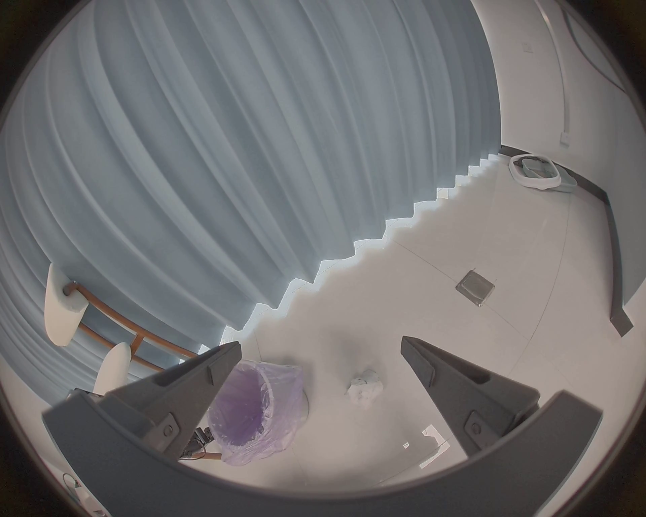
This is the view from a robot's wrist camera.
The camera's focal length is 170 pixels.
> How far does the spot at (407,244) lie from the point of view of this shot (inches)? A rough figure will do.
30 in
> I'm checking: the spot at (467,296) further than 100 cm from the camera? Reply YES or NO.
NO
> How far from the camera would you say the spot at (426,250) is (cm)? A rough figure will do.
69 cm
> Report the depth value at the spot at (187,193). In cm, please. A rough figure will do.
40 cm
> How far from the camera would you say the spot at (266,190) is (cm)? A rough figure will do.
51 cm
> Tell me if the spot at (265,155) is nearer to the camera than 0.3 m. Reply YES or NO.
NO
